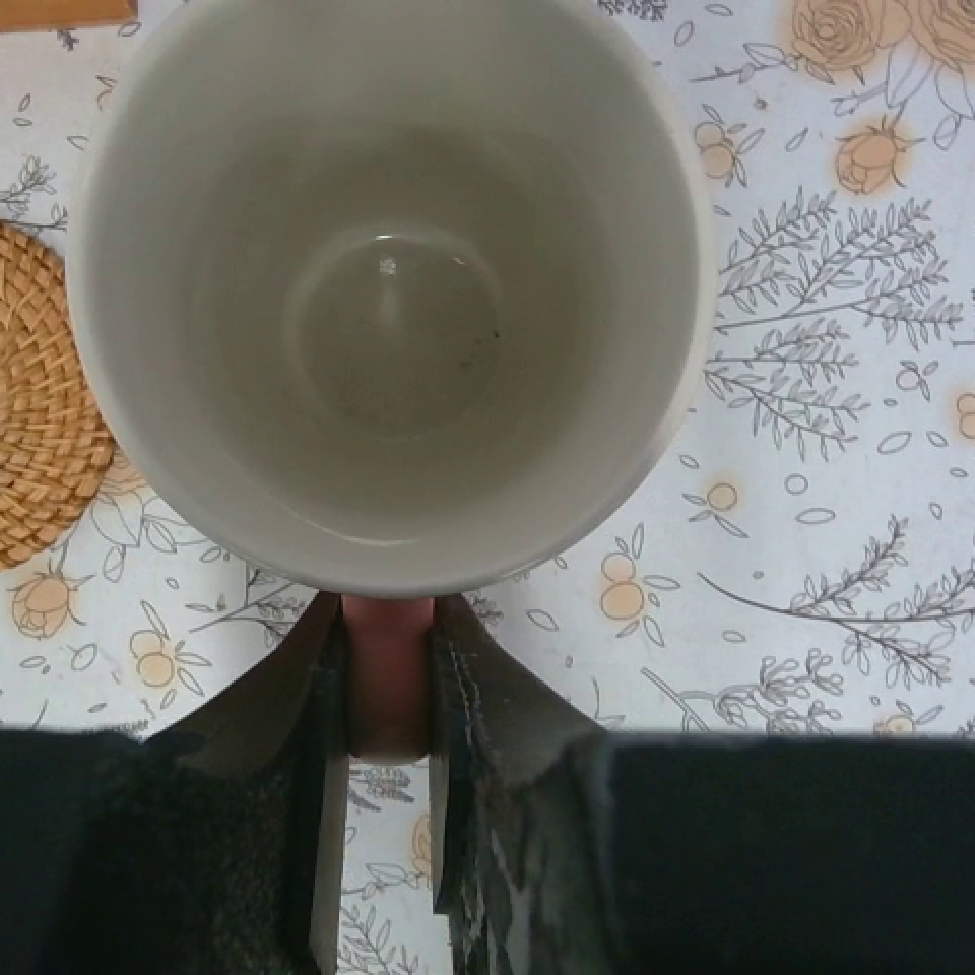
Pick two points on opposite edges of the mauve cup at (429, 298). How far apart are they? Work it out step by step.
Real span ≈ 7.9 cm
Edge pixels: (70, 298), (711, 298)
Apparent span = 711 - 70 = 641 px
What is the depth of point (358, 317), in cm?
14.1
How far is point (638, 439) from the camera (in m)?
0.099
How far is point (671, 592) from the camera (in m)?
0.234
